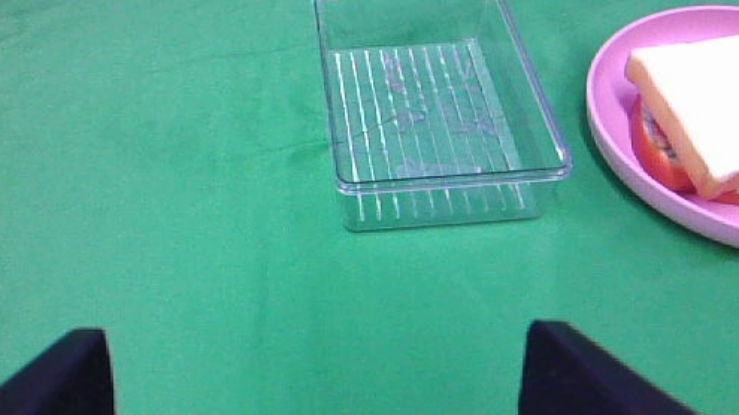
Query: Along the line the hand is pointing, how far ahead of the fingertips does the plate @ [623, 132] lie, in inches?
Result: 14.2
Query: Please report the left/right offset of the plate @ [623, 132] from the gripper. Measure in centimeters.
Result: right: 20.8
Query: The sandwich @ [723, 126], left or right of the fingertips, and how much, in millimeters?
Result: right: 241
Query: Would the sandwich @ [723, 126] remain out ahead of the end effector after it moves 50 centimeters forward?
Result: No
